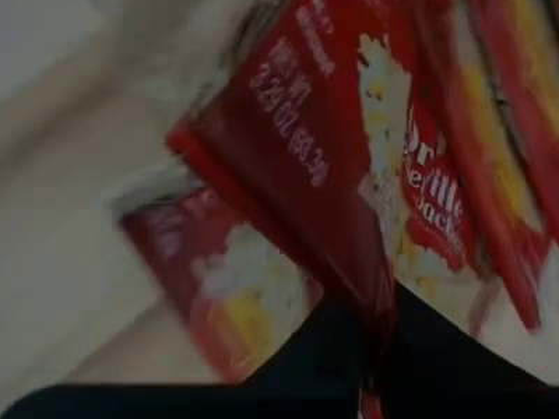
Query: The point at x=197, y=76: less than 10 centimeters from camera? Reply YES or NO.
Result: NO
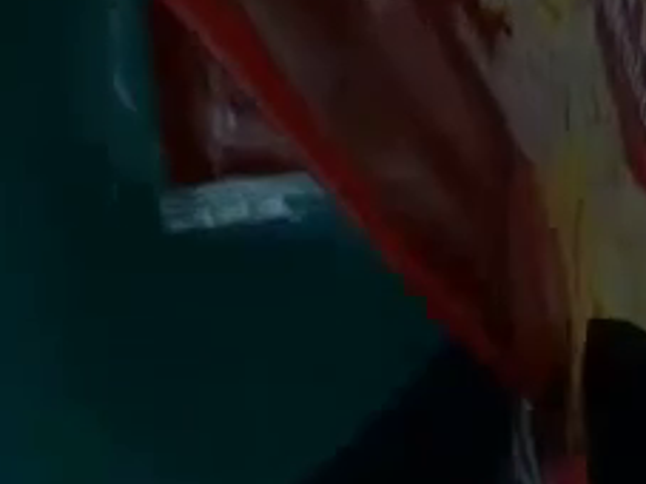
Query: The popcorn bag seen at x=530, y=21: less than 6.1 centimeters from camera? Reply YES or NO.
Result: NO
